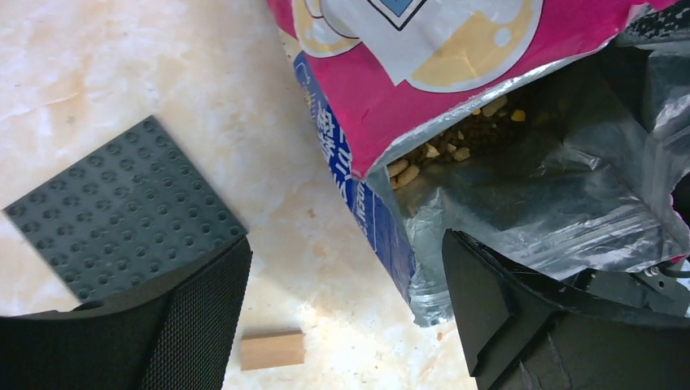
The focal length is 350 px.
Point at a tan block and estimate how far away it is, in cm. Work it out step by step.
Position in the image: (272, 349)
Endpoints: (241, 354), (304, 346)
Size in pixels = √((304 − 241)² + (354 − 346)²) = 64 px
Real size ≈ 5.0 cm
Depth = focal length × real size ÷ size in pixels = 350 × 5.0 ÷ 64 = 27.3 cm
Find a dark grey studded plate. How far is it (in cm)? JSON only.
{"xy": [122, 211], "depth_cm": 27.5}
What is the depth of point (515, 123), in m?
0.26
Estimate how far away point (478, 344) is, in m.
0.11
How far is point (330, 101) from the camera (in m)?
0.16
